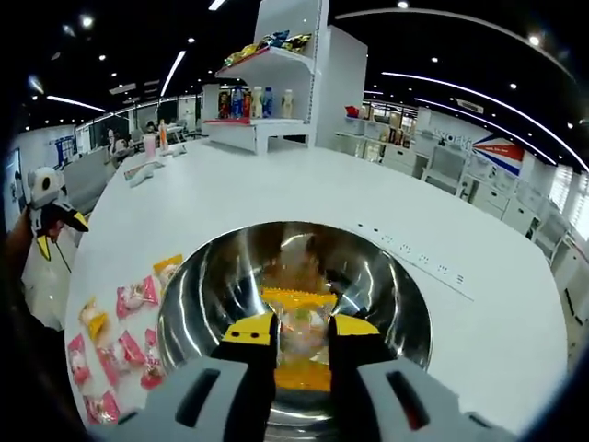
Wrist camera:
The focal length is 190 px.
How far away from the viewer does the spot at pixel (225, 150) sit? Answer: Depth: 951 mm.
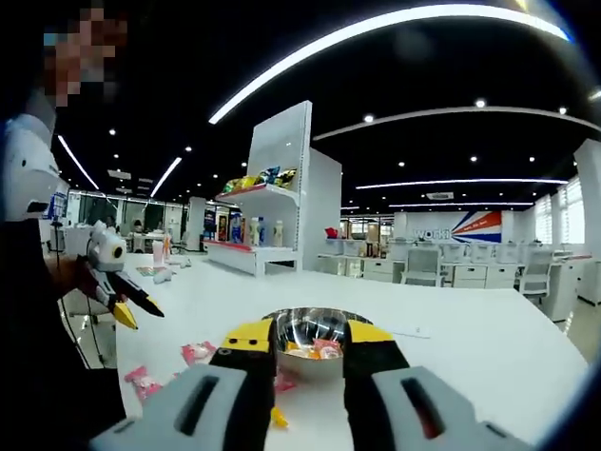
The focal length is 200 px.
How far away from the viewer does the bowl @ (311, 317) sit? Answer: Depth: 371 mm.
